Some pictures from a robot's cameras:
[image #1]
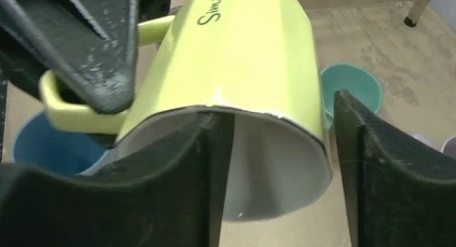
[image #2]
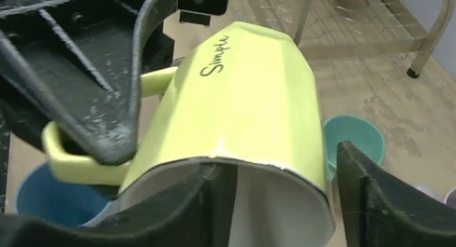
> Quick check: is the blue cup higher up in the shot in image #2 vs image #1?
No.
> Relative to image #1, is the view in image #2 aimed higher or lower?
Higher.
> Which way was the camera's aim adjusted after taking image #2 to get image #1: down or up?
Down.
